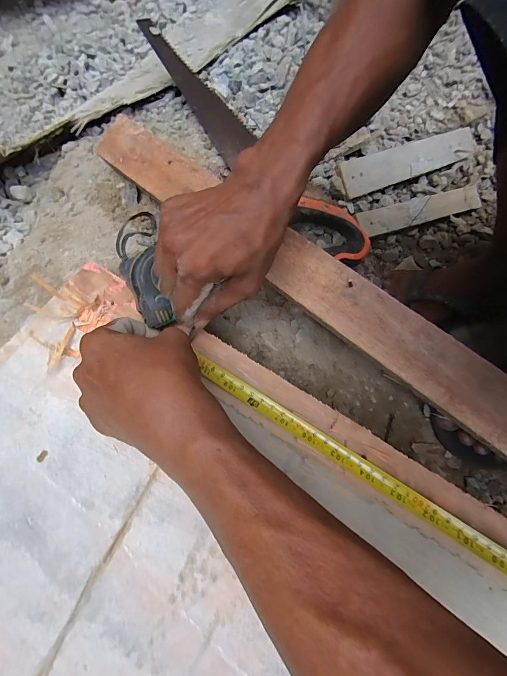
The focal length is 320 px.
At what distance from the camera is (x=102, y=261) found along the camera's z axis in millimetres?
345

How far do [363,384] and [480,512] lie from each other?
0.189 m

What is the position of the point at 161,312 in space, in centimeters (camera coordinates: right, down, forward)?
(-7.5, -2.1, 26.0)

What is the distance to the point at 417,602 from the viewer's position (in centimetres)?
11.5

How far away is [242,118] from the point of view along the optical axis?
0.489m

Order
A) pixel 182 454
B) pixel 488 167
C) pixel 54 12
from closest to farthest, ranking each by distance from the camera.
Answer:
1. pixel 182 454
2. pixel 488 167
3. pixel 54 12

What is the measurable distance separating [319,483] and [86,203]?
41.7cm

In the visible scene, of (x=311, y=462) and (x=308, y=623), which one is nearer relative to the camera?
(x=308, y=623)

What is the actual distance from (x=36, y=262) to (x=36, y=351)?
0.423ft

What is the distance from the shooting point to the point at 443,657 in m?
0.100

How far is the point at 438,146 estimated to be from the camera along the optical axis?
1.870ft

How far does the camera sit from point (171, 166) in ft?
1.207

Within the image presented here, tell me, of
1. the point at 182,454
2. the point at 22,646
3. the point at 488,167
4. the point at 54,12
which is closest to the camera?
the point at 182,454

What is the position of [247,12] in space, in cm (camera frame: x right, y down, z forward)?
(-1.2, -69.3, 67.4)

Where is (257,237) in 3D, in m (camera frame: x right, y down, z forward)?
(0.003, -0.066, 0.209)

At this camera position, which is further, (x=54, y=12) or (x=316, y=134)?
(x=54, y=12)

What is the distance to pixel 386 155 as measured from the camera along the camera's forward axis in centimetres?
52.9

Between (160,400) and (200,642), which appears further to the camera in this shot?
(200,642)

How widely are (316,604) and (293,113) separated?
27.1 cm

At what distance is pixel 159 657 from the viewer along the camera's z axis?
207mm

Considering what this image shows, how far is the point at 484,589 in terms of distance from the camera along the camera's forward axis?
22.8 centimetres

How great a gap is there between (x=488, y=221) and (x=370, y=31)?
48.6 cm

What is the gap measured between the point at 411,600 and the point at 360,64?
12.12 inches
